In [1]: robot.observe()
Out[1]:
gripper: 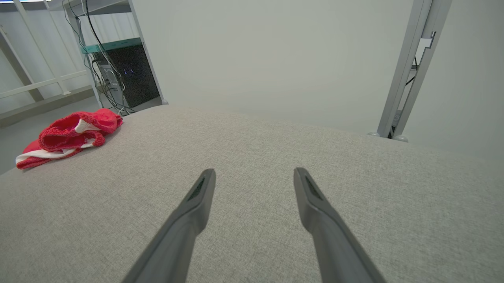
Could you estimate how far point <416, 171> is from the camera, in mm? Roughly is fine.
~235 mm
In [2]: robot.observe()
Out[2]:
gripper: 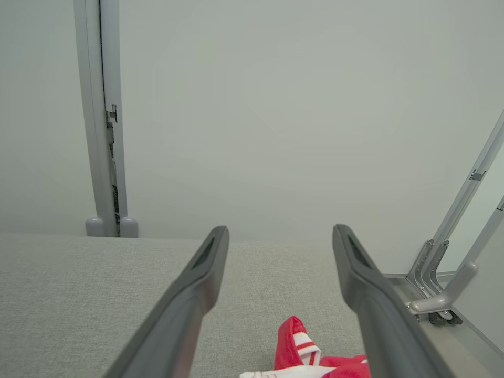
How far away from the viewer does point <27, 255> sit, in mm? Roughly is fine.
~325 mm
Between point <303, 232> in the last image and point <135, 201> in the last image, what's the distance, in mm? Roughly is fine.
~421 mm
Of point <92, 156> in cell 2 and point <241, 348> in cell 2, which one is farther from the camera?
point <92, 156> in cell 2
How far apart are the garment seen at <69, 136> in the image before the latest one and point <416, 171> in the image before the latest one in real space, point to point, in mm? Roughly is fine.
~524 mm
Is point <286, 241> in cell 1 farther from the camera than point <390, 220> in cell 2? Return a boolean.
false
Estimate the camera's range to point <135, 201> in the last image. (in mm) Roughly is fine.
~609 mm
